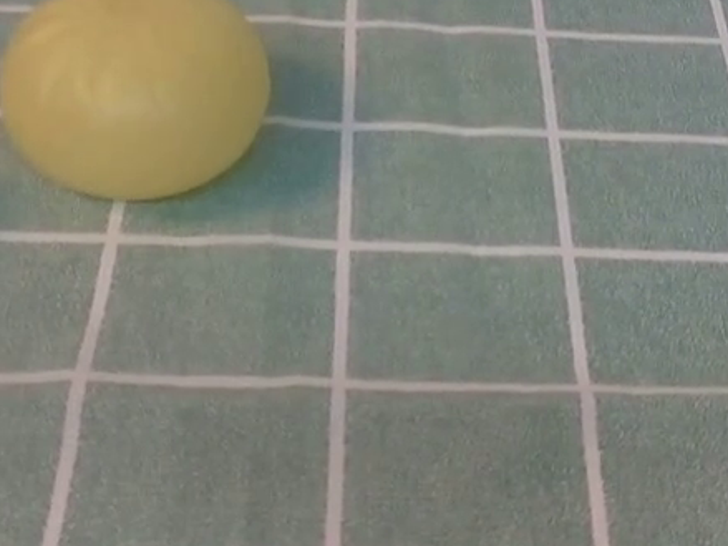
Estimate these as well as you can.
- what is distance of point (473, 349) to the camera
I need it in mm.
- 303 millimeters
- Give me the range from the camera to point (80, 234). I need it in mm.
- 326 millimeters
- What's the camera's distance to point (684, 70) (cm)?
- 36.8 centimeters
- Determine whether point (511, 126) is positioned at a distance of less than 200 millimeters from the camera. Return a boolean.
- False
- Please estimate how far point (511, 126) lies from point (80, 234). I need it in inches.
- 4.0 inches
